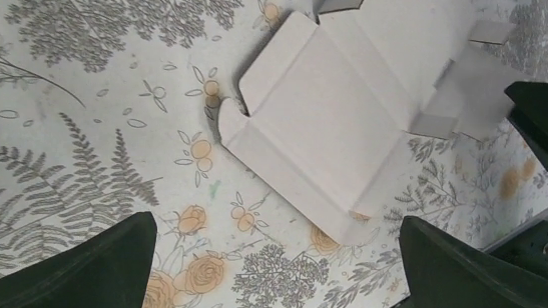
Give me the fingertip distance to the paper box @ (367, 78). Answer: ~8.0 in
